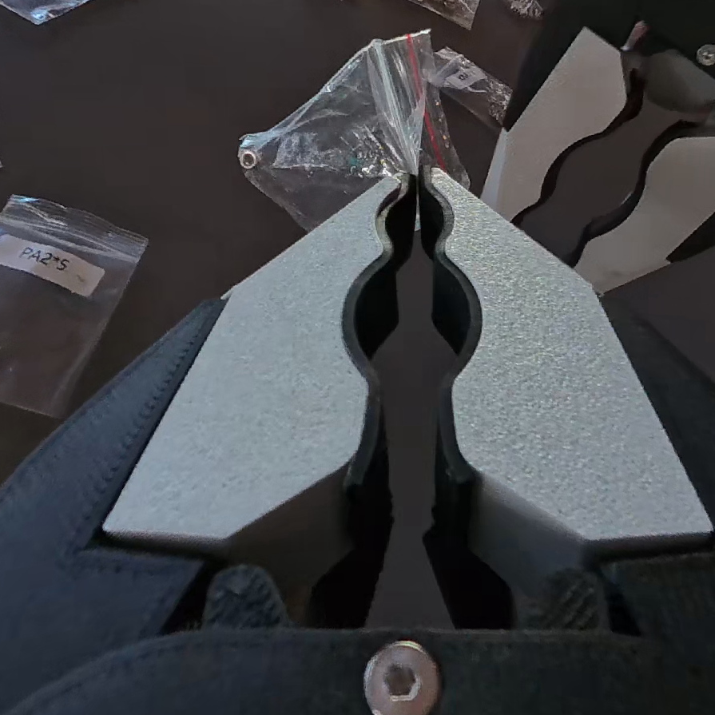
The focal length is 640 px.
Guess how far the spot at 694,198 is from the lens. Answer in metres. Roughly is fine. 0.18
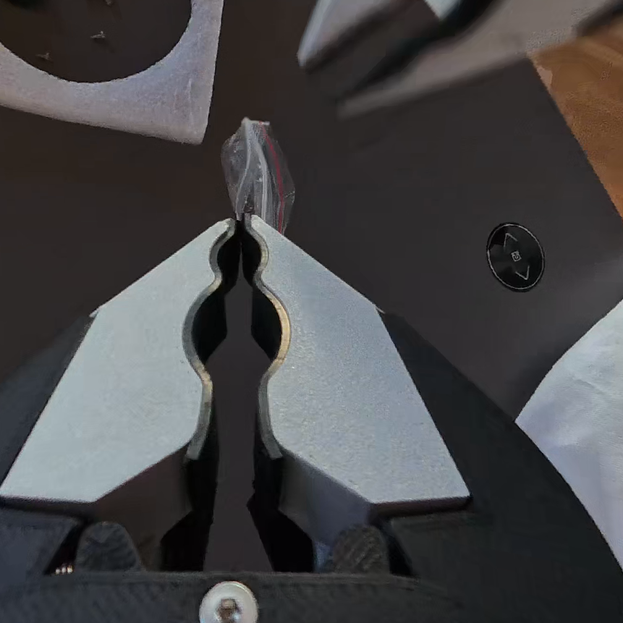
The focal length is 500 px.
Guess how far the spot at 241,254 is from the lens. Answer in metres. Roughly is fine. 0.14
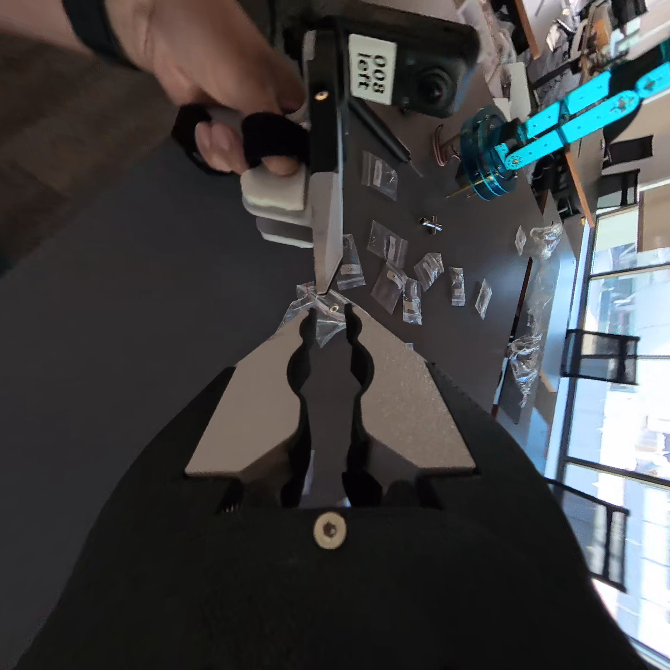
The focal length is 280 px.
Guess how far the spot at 28,546 is from the lens. Answer in metres. Roughly is fine. 0.16
